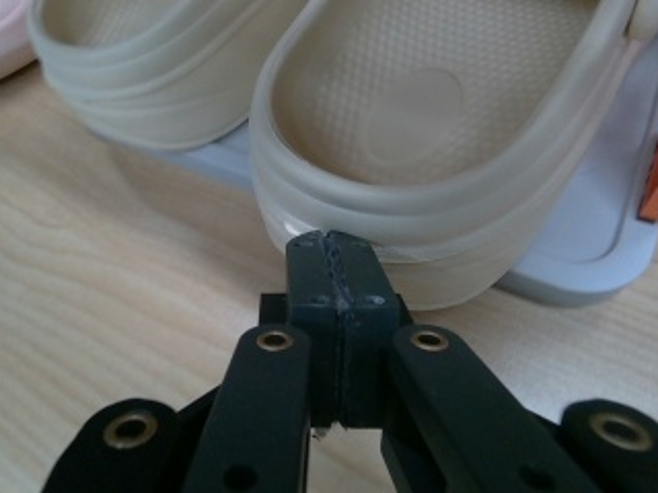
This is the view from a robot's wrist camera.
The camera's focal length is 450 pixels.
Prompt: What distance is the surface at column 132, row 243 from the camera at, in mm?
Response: Estimated at 174mm.

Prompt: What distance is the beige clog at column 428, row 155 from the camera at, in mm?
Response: Estimated at 123mm.

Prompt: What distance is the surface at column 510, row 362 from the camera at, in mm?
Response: Estimated at 140mm.

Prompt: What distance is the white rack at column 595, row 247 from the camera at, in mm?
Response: Estimated at 142mm.

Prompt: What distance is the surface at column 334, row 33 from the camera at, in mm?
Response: Estimated at 140mm.

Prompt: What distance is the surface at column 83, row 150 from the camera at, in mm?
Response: Estimated at 201mm.

